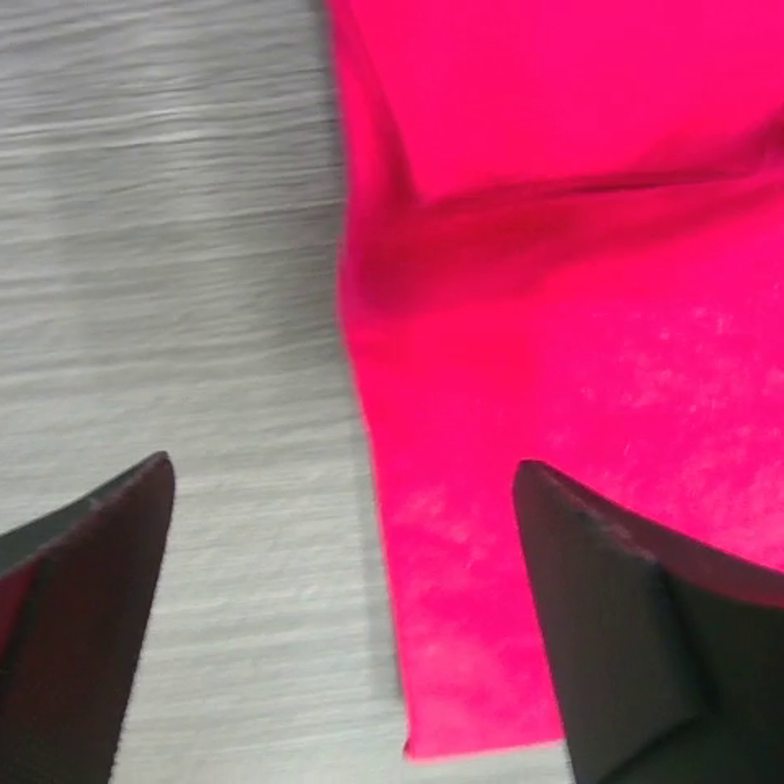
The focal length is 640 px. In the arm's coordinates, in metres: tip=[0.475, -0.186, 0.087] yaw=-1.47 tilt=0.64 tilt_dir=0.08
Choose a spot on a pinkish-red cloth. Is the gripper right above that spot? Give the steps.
Pinkish-red cloth: pixel (614, 253)
Where the gripper would land: (348, 403)
Error right in the picture ≈ 0.081 m
Error up in the picture ≈ 0.049 m
Picture right, in the arm's axes = (cos(yaw), sin(yaw)) = (cos(-1.47), sin(-1.47)) = (0.101, -0.995)
Picture up, in the arm's axes = (-sin(yaw), cos(yaw)) = (0.995, 0.101)
Move = error right · picture right + error up · picture up = 0.081 · (0.101, -0.995) + 0.049 · (0.995, 0.101) = (0.057, -0.076) m
Target = tip + move = (0.475, -0.186) + (0.057, -0.076) = (0.532, -0.262) m
Distance to move = √(0.057² + (-0.076)²) = 0.095 m
Lined up (within 0.02 m)? 0.095 ≥ 0.02, so no
